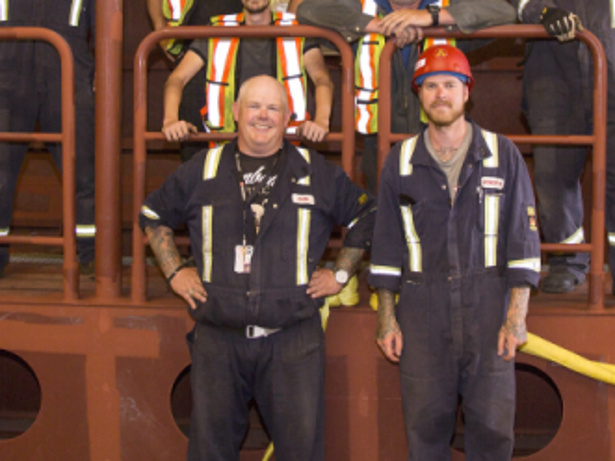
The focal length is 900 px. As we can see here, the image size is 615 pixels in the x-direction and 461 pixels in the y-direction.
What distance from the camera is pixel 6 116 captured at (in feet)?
16.0

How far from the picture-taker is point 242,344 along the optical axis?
12.6 ft

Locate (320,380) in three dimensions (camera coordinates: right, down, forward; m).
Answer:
(0.06, 0.64, 3.90)

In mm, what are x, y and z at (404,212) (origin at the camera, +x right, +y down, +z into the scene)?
(401, -74, 3722)

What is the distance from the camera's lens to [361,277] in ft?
15.2

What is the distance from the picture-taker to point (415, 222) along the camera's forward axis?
3.70 meters

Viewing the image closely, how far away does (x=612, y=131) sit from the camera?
444 cm

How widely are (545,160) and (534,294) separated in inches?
27.5

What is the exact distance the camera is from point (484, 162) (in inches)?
144

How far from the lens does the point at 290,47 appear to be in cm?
443

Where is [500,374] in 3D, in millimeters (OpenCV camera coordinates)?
(796, 591, 3704)

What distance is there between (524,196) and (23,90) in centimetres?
277

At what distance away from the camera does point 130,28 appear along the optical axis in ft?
25.7

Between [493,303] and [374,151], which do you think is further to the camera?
[374,151]

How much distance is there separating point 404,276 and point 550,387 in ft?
6.31

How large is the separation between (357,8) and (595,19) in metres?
1.25

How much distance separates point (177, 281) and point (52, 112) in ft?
5.46

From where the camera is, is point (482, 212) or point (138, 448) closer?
point (482, 212)

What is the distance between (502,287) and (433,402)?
55 cm

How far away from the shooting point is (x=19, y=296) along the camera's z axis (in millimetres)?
4511
